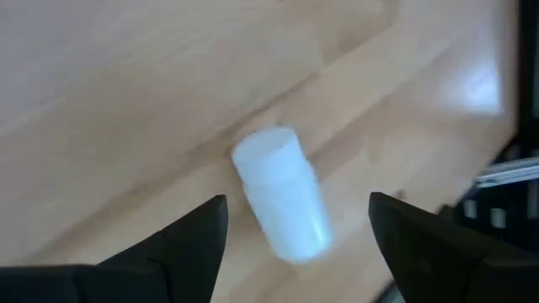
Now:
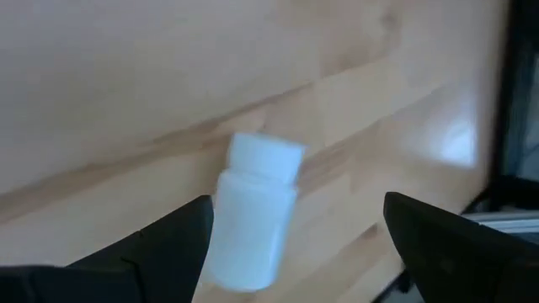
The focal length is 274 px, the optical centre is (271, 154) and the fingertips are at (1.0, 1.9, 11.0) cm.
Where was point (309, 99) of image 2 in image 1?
[316, 88]
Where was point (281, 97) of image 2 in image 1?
[291, 92]
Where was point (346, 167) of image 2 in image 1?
[363, 142]
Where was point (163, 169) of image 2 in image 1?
[197, 178]
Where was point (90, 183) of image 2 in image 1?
[142, 201]
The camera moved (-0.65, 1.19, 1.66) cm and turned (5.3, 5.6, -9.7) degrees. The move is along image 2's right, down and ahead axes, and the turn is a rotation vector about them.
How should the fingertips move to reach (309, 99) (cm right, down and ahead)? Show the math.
Match in image 1: (316, 88)
Lens distortion: small
Without the rotation = (316, 88) rotated by (-5.3, -5.6, 9.7) degrees = (296, 121)
Disparity in y = 121 − 99 = 22 px
Pixels from centre = 121 − 154 = -33 px
Depth = (focal length × move down − pixels from centre × move ahead) / disparity = (274 × 1.19 − (-33) × 1.66) / 22 = (326.06 − (-54.78)) / 22 = 380.84 / 22 = 17.3 cm
Right of the camera = (x − centre x) × depth / focal length = (309 − 271) × 17.3 / 274 = 2.4 cm
Down from the camera = (y − centre y) × depth / focal length = (99 − 154) × 17.3 / 274 = -3.5 cm
From the fingertips = (right, down, depth) − fingertips = (2.4, -3.5, 17.3) − (1.0, 1.9, 11.0) = (1.4, -5.4, 6.3) cm
Between the fingers? no
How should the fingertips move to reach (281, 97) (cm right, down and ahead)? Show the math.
Match in image 1: (291, 92)
Lens distortion: small
Without the rotation = (291, 92) rotated by (-5.3, -5.6, 9.7) degrees = (272, 120)
Disparity in y = 120 − 97 = 23 px
Pixels from centre = 120 − 154 = -34 px
Depth = (focal length × move down − pixels from centre × move ahead) / disparity = (274 × 1.19 − (-34) × 1.66) / 23 = (326.06 − (-56.44)) / 23 = 382.5 / 23 = 16.6 cm
Right of the camera = (x − centre x) × depth / focal length = (281 − 271) × 16.6 / 274 = 0.6 cm
Down from the camera = (y − centre y) × depth / focal length = (97 − 154) × 16.6 / 274 = -3.5 cm
From the fingertips = (right, down, depth) − fingertips = (0.6, -3.5, 16.6) − (1.0, 1.9, 11.0) = (-0.4, -5.4, 5.6) cm
Between the fingers? no
